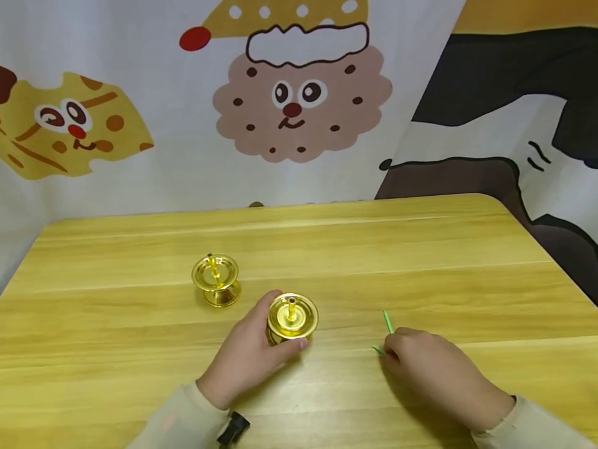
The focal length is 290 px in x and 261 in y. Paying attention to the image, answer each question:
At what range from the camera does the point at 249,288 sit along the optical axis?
1.671 feet

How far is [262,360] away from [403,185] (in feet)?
1.752

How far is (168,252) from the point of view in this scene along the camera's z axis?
0.541 meters

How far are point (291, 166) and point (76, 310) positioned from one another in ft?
1.547

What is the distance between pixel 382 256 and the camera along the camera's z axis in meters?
0.577

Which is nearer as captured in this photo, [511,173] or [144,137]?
[144,137]

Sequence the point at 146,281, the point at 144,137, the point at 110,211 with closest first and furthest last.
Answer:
the point at 144,137
the point at 146,281
the point at 110,211

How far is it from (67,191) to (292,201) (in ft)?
1.499

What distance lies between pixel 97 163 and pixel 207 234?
0.801ft

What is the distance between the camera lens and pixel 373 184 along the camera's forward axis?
0.652 metres

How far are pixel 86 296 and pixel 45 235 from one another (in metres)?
0.207

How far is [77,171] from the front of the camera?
0.485 metres

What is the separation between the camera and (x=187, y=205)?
61.3 cm

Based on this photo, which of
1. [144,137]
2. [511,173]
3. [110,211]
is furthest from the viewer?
[511,173]

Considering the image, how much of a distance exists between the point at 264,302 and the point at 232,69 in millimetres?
351

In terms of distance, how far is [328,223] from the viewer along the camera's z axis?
0.620 metres

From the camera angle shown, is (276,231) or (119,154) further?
(276,231)

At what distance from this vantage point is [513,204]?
674mm

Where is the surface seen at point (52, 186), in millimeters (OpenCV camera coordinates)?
(-466, -80, 497)

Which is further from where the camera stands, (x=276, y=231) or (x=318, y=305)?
(x=276, y=231)

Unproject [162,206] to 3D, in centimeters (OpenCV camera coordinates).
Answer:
(-29.6, -4.3, 60.2)

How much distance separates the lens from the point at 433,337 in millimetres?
382

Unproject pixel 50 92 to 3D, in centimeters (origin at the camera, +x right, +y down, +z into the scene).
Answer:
(-34.2, -20.2, 36.2)
